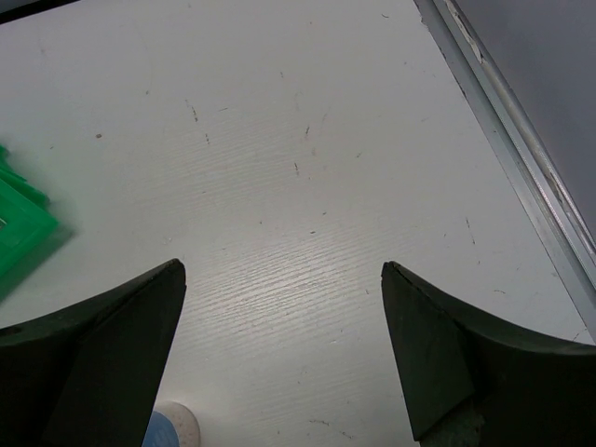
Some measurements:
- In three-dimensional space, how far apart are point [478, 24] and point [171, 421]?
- 51.2 cm
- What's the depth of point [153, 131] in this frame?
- 40.0 cm
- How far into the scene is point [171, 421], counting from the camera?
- 27.1 cm
